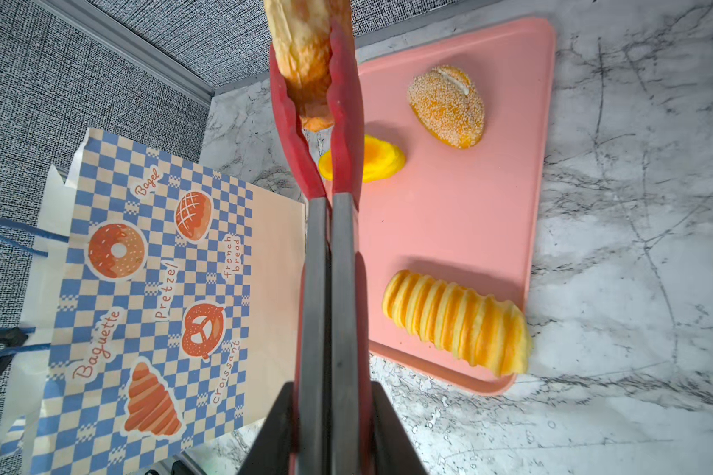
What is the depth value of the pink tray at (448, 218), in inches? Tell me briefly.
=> The pink tray at (448, 218) has a depth from the camera of 13in.
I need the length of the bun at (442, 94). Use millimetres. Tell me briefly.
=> A ruler laid along the bun at (442, 94) would read about 94mm.
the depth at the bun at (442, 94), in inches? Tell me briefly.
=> The distance between the lens and the bun at (442, 94) is 12in.
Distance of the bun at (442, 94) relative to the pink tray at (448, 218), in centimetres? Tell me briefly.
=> As the crow flies, the pink tray at (448, 218) to the bun at (442, 94) is 13cm.
